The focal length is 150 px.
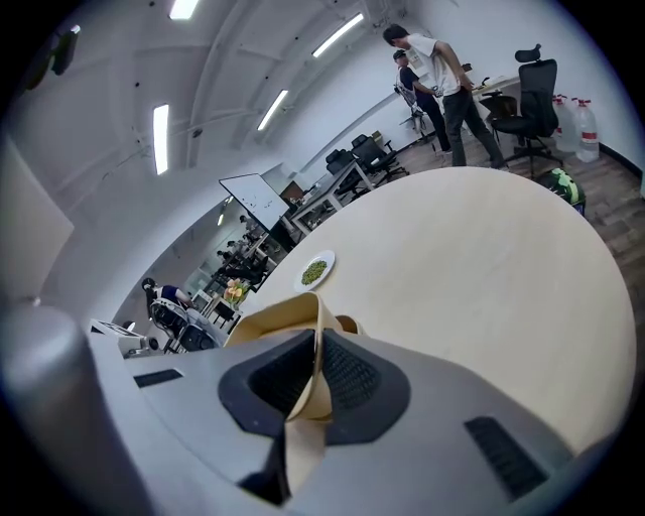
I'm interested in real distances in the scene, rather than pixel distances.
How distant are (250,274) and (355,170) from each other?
286.3 cm

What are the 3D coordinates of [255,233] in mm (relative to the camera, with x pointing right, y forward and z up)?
(-1910, 4053, 610)

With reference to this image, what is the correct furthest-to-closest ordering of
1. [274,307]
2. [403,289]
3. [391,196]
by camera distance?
[391,196] → [403,289] → [274,307]

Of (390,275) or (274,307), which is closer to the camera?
(274,307)

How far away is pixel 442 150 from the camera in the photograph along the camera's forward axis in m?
2.023

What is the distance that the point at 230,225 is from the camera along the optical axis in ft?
13.967

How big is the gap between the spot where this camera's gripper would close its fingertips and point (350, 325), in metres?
0.061

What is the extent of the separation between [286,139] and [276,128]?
549mm

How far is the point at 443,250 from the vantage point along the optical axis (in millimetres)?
193

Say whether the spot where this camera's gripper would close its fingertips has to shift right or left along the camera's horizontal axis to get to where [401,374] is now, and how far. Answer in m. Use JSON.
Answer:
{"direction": "right", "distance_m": 0.041}

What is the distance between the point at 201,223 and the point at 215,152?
7.248 ft

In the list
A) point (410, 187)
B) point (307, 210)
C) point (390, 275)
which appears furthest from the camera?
point (307, 210)

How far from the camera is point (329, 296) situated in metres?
0.316

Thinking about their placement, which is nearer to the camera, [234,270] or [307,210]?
[307,210]

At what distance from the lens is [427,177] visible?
0.361 meters

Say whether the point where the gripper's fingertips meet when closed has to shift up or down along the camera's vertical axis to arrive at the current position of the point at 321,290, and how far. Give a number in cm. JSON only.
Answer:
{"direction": "down", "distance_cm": 3.1}

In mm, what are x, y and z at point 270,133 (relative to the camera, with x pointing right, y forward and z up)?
(-1883, 4424, 4355)

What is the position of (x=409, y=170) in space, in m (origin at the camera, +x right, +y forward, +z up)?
(1.636, 2.428, 1.592)

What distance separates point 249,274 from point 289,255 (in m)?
2.476

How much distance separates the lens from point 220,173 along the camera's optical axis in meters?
3.539

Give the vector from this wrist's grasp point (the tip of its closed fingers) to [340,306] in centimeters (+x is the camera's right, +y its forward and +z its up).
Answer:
(3.8, 16.5, -4.4)

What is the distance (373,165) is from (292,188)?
3.860m

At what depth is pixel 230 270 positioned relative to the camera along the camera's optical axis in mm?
2704

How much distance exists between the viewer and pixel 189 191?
9.454ft

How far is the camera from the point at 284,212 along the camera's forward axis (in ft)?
8.529

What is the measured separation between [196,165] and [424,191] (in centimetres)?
508.5

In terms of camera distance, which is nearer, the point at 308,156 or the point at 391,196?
the point at 391,196
